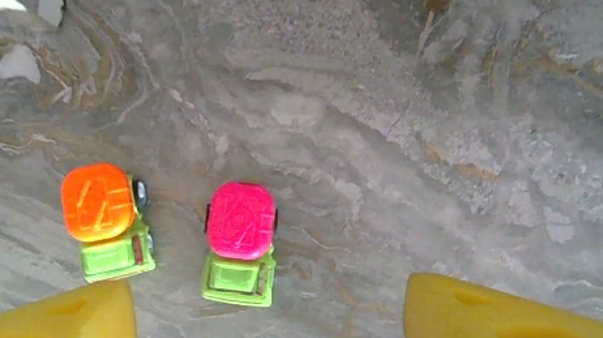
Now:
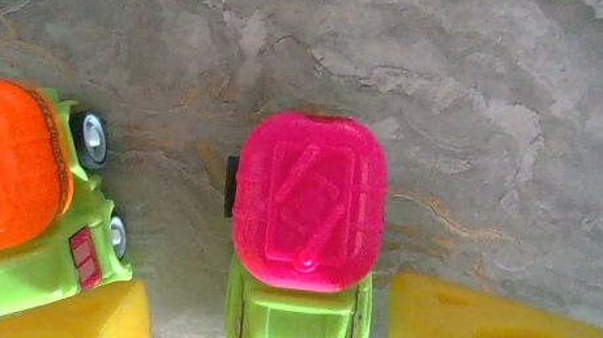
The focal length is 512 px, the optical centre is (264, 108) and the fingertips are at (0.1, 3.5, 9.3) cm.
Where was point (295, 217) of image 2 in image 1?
[232, 226]
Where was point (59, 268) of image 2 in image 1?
[126, 251]
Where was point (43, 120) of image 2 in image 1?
[125, 183]
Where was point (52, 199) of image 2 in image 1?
[128, 217]
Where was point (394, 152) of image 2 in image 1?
[290, 204]
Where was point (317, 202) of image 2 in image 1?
[242, 219]
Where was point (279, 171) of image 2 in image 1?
[227, 207]
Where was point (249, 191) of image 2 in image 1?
[214, 214]
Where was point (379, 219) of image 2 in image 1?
[269, 228]
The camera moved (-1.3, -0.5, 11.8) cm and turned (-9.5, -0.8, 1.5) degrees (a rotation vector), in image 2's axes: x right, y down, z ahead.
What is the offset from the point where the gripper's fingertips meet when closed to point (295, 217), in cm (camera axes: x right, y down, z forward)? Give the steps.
Same point in image 1: (232, 226)
Lens distortion: small
Corrected for the turn = (232, 226) rotated by (9.5, 0.8, -1.5) degrees = (242, 140)
Shift in y = 140 − 217 = -77 px
Pixels from centre = 140 − 108 = 32 px
Depth = (focal length × move down − pixels from centre × move ahead) / shift = (512 × (-0.5) − 32 × 11.8) / (-77) = (-256 − 377.6) / (-77) = -633.6 / (-77) = 8.2 cm
Right of the camera = (x − centre x) × depth / focal length = (295 − 264) × 8.2 / 512 = 0.5 cm
Down from the camera = (y − centre y) × depth / focal length = (217 − 108) × 8.2 / 512 = 1.7 cm
From the fingertips = (right, down, depth) − fingertips = (0.5, 1.7, 8.2) − (0.1, 3.5, 9.3) = (0.4, -1.8, -1.1) cm
Between the fingers? no
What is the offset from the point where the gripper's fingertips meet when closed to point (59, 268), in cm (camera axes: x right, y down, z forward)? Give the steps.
Same point in image 1: (126, 251)
Lens distortion: small
Corrected for the turn = (126, 251) rotated by (9.5, 0.8, -1.5) degrees = (140, 166)
Shift in y = 166 − 268 = -102 px
Pixels from centre = 166 − 108 = 58 px
Depth = (focal length × move down − pixels from centre × move ahead) / shift = (512 × (-0.5) − 58 × 11.8) / (-102) = (-256 − 684.4) / (-102) = -940.4 / (-102) = 9.2 cm
Right of the camera = (x − centre x) × depth / focal length = (59 − 264) × 9.2 / 512 = -3.7 cm
Down from the camera = (y − centre y) × depth / focal length = (268 − 108) × 9.2 / 512 = 2.9 cm
From the fingertips = (right, down, depth) − fingertips = (-3.7, 2.9, 9.2) − (0.1, 3.5, 9.3) = (-3.8, -0.6, -0.1) cm
Between the fingers? maybe
